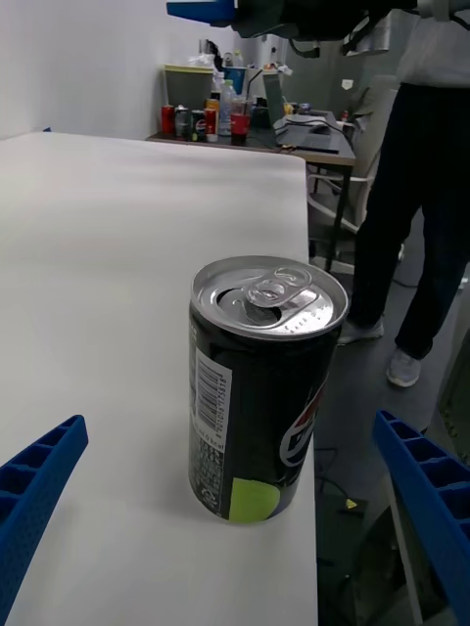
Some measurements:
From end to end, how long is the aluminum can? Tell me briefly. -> Probably 4.4 inches.
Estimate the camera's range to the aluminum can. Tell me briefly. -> Around 4.7 inches.
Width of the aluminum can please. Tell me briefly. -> 1.9 inches, roughly.
